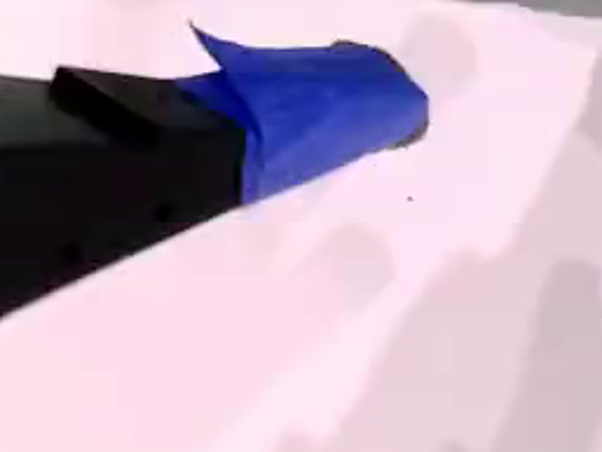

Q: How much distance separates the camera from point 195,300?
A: Point 195,300 is at a depth of 185 millimetres.
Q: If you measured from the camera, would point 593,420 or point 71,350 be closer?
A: Out of point 593,420 and point 71,350, closest to the camera is point 593,420.
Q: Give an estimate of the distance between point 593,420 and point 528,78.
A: The distance of point 593,420 from point 528,78 is about 57 millimetres.
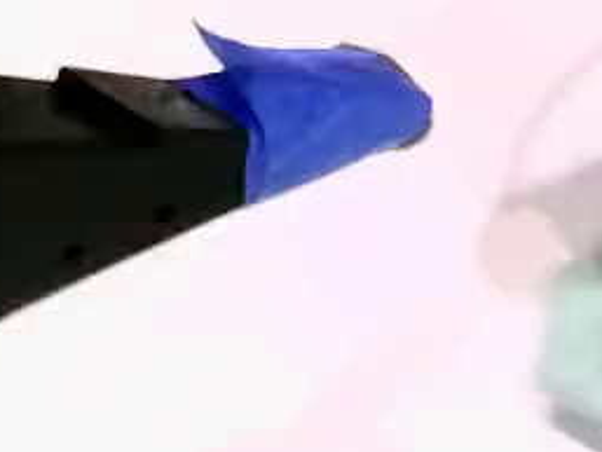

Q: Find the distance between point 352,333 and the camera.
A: The camera sees point 352,333 at a depth of 235 millimetres.
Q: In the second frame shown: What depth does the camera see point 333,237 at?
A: The range from the camera to point 333,237 is 249 millimetres.
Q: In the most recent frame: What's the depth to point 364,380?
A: The camera is separated from point 364,380 by 229 millimetres.
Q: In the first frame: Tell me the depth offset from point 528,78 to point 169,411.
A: The depth gap between point 528,78 and the farther point 169,411 is 30 millimetres.
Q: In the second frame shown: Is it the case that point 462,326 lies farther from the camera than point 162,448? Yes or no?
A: no
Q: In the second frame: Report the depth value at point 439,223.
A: The photo places point 439,223 at a depth of 226 millimetres.
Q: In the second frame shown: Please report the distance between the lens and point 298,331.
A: The range from the camera to point 298,331 is 248 millimetres.
